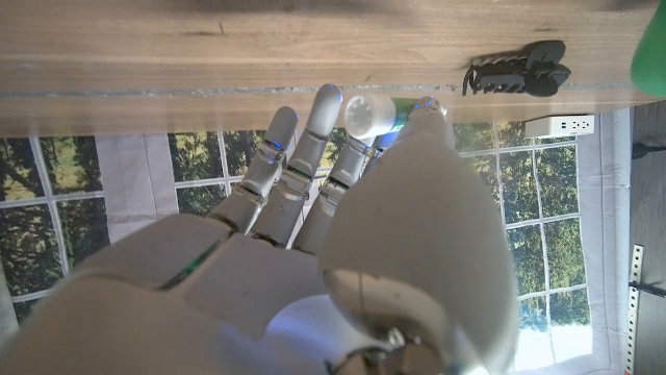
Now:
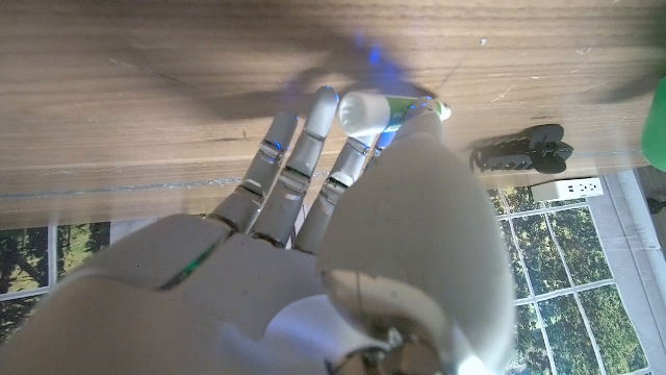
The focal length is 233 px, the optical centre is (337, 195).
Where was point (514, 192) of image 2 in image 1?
[508, 126]
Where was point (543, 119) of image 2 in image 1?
[547, 32]
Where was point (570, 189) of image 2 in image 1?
[563, 125]
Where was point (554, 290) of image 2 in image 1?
[523, 220]
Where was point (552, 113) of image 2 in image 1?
[556, 24]
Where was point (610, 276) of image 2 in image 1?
[576, 210]
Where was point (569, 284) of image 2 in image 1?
[538, 216]
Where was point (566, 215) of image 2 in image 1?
[553, 152]
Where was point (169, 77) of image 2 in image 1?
out of view
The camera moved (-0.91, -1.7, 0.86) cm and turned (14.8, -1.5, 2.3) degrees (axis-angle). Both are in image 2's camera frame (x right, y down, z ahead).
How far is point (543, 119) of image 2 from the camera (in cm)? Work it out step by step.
Same point in image 1: (547, 32)
Lens distortion: small, but non-square pixels can throw off triangulation
Depth ≈ 21.9 cm
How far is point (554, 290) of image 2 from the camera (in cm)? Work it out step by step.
Same point in image 1: (523, 220)
Lens distortion: small, but non-square pixels can throw off triangulation
Depth ≈ 59.5 cm
